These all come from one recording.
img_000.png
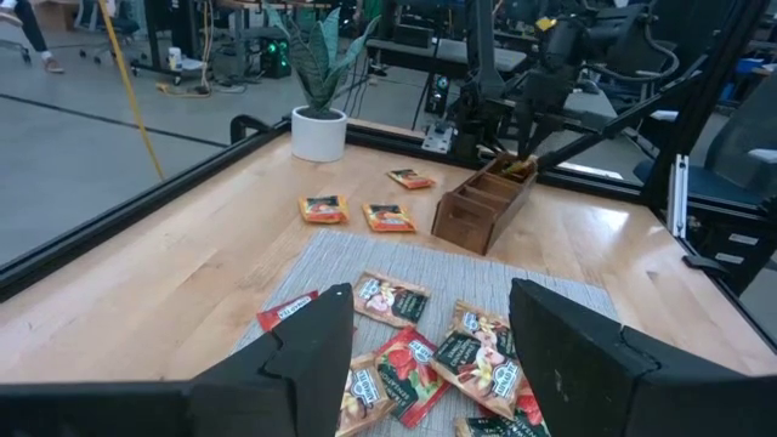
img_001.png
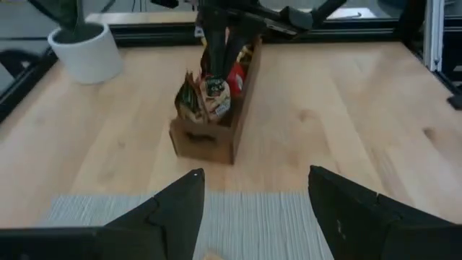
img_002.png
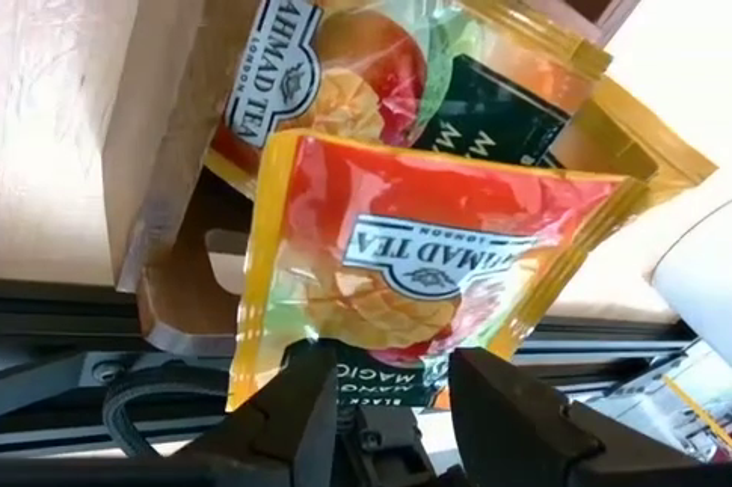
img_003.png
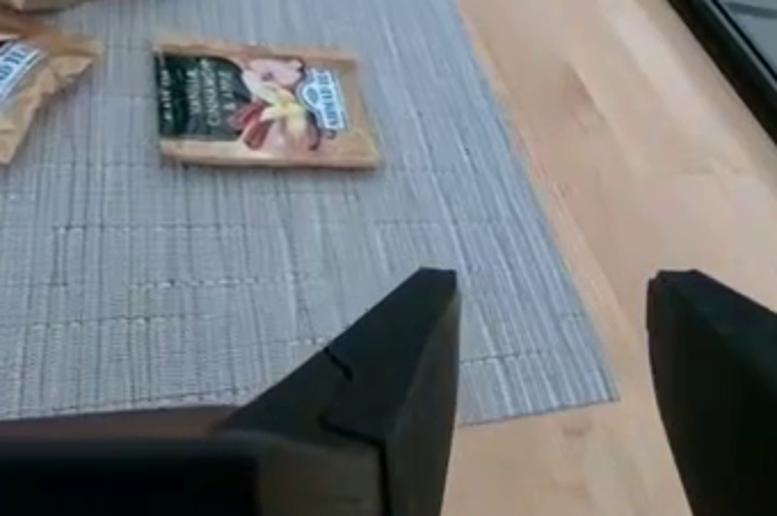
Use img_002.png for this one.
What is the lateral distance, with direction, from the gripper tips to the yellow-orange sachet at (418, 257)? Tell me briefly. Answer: Should be 0.003 m right.
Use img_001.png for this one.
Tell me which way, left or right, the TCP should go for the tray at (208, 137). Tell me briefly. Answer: Looks like left.
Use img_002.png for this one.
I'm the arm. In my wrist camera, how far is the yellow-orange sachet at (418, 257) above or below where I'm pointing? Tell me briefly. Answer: Nudge it 0.026 m up.
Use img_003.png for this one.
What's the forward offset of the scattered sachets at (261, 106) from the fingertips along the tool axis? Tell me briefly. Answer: Close to 0.159 m.
